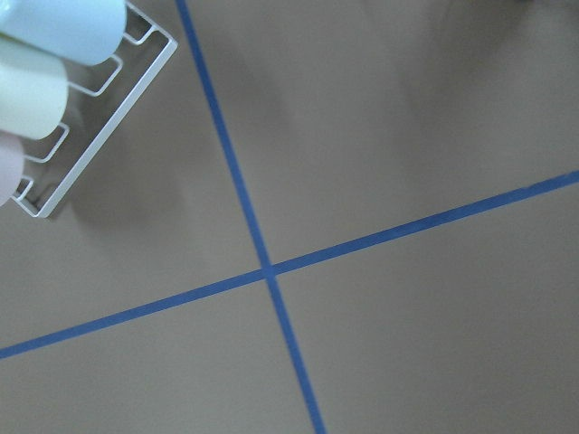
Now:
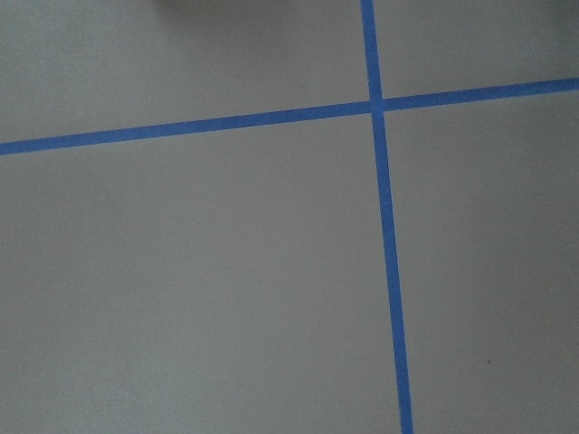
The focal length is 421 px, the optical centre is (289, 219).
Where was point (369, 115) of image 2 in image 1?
[263, 280]
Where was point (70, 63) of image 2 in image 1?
[26, 281]
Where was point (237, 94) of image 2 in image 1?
[154, 282]
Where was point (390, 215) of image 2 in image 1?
[300, 367]
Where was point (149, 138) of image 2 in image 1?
[92, 331]
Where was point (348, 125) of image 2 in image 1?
[248, 292]
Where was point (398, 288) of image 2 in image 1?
out of view
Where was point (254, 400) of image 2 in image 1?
out of view
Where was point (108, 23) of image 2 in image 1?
[48, 243]
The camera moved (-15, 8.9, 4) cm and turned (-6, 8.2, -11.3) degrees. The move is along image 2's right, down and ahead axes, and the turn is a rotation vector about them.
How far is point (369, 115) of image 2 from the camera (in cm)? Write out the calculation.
Same point in image 1: (263, 280)
Lens distortion: small
Without the rotation = (263, 280) rotated by (6, -8.2, 11.3) degrees = (195, 224)
Disparity in x = 195 − 369 = -174 px
Pixels from centre = 195 − 289 = -94 px
Depth = (focal length × move right − pixels from centre × move ahead) / disparity = (421 × (-15) − (-94) × 4) / (-174) = (-6315 − (-376)) / (-174) = -5939 / (-174) = 34.1 cm
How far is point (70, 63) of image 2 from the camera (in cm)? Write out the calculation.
Same point in image 1: (26, 281)
Lens distortion: small
Without the rotation = (26, 281) rotated by (6, -8.2, 11.3) degrees = (-69, 177)
Disparity in x = -69 − 70 = -139 px
Pixels from centre = -69 − 289 = -358 px
Depth = (focal length × move right − pixels from centre × move ahead) / disparity = (421 × (-15) − (-358) × 4) / (-139) = (-6315 − (-1432)) / (-139) = -4883 / (-139) = 35.1 cm
